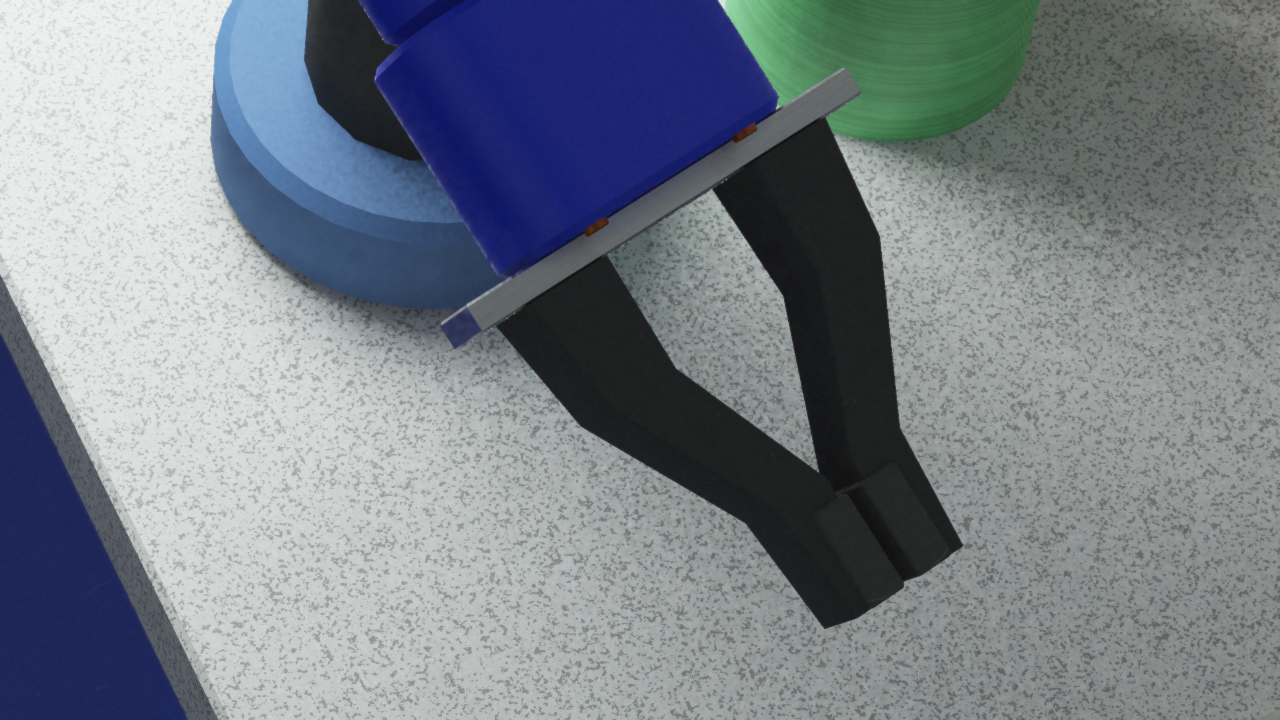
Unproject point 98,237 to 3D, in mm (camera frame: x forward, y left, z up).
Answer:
(1135, 139, 31)

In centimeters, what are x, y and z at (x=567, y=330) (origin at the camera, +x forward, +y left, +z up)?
(79.8, 1.3, 0.5)

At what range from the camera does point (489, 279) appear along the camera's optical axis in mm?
1123

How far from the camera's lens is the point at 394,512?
109.5 cm

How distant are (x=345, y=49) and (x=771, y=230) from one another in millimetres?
296

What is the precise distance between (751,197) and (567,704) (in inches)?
10.81

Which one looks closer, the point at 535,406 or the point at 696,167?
the point at 696,167

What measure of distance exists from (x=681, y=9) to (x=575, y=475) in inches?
12.54

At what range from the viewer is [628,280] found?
114.5cm

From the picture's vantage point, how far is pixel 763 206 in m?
0.819

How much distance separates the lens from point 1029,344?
1.147 metres

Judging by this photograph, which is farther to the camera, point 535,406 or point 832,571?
point 535,406

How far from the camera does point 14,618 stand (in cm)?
200.5

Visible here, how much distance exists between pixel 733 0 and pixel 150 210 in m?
0.168

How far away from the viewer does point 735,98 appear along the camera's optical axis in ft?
2.638

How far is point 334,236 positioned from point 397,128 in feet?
0.103

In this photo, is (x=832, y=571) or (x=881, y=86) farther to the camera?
(x=881, y=86)

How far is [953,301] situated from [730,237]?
0.199ft

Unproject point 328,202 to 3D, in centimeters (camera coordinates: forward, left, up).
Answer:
(110.7, 7.8, 3.9)

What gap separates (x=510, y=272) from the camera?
814 mm

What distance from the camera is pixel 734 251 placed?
1155 mm
